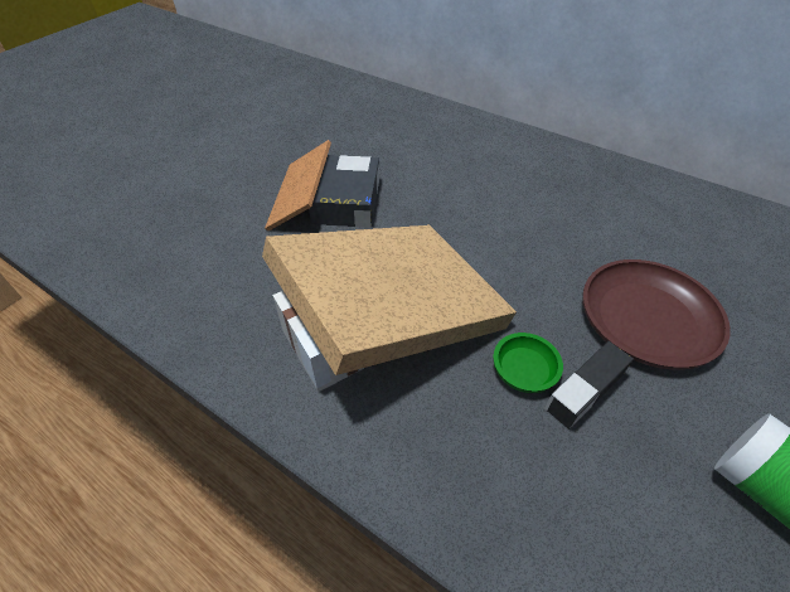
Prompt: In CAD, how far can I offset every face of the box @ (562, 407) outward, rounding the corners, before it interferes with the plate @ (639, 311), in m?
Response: 0.007

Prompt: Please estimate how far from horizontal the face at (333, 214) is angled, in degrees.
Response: 90

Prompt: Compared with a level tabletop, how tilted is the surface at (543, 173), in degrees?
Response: 0

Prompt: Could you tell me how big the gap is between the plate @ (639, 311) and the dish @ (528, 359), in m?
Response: 0.047

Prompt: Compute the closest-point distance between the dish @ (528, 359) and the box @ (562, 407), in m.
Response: 0.006

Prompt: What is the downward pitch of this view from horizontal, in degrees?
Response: 50

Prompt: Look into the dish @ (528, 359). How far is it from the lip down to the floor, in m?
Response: 0.011

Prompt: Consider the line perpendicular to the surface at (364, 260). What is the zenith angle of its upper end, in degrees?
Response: 21

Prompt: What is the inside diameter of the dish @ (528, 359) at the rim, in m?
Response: 0.053

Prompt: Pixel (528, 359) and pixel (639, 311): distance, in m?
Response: 0.135

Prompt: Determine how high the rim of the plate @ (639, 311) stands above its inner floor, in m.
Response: 0.015

